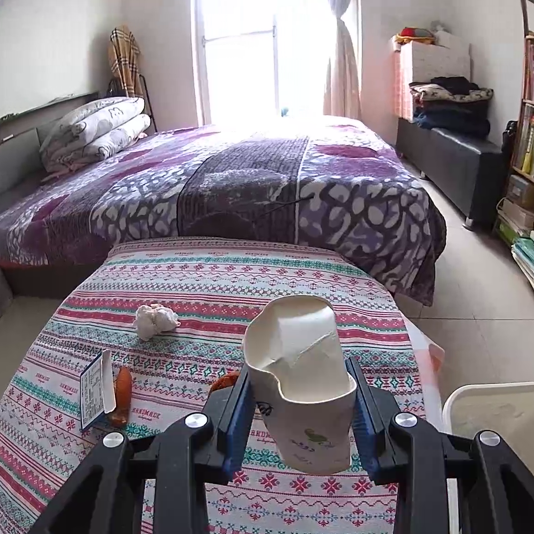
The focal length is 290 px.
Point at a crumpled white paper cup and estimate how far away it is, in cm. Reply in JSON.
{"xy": [303, 389], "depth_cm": 9.5}
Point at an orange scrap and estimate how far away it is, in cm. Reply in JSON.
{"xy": [123, 393], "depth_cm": 26.3}
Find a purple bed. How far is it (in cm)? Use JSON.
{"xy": [224, 186], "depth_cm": 54.4}
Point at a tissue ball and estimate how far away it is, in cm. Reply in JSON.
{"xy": [155, 318], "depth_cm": 33.5}
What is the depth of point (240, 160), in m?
0.66
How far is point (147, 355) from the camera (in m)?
0.33
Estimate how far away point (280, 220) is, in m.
0.54
